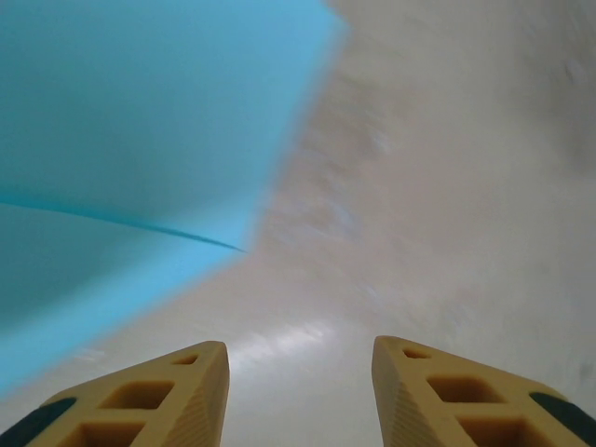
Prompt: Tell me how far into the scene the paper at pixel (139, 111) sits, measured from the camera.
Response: about 12.7 centimetres

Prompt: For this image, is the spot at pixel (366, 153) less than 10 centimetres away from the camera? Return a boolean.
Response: false

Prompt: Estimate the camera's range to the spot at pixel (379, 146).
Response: about 18.1 centimetres

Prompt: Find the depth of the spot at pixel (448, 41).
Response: about 19.7 centimetres

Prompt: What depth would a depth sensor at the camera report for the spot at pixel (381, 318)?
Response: about 19.4 centimetres

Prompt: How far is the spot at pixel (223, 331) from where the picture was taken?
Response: about 15.1 centimetres

